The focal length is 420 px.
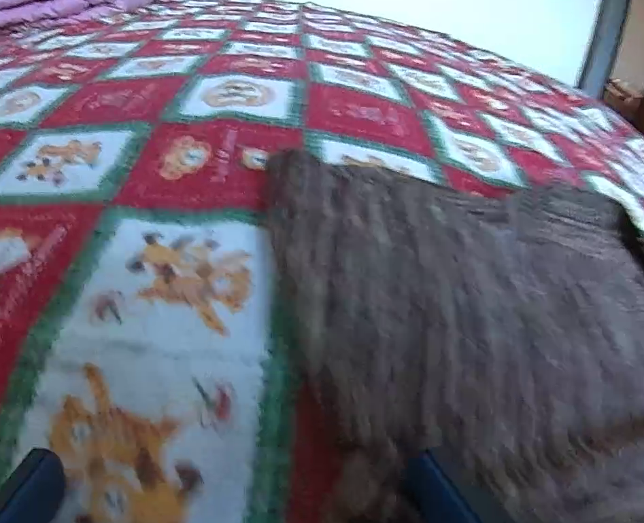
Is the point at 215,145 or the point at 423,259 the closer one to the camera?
the point at 423,259

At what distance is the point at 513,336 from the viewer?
14.9cm

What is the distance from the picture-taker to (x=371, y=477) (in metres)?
0.100

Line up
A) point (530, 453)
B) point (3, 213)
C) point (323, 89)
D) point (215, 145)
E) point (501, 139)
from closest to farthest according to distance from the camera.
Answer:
point (530, 453)
point (3, 213)
point (215, 145)
point (323, 89)
point (501, 139)

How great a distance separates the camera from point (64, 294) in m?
0.133

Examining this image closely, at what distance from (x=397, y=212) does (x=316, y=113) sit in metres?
0.135

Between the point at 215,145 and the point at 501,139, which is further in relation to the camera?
the point at 501,139

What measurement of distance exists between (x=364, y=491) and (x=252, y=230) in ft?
0.387

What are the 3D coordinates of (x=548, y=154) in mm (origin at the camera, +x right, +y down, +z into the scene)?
(247, -122, 393)

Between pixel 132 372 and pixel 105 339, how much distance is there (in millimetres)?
17

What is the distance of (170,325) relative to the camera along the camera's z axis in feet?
0.433

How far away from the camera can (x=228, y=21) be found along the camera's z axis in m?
0.599

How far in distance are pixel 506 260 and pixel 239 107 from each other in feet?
0.646

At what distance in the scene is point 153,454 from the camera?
0.097m

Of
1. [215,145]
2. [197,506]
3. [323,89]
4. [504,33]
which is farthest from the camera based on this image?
[504,33]

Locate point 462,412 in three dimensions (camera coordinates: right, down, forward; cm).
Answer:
(4.6, 4.5, 12.0)

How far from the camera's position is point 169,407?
0.109 meters

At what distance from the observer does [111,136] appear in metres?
0.232

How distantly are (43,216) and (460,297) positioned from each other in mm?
187

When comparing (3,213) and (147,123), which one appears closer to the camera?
(3,213)

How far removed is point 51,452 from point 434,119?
362mm

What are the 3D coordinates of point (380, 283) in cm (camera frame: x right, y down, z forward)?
(2.1, 0.7, 14.9)

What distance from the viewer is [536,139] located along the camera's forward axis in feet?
1.379
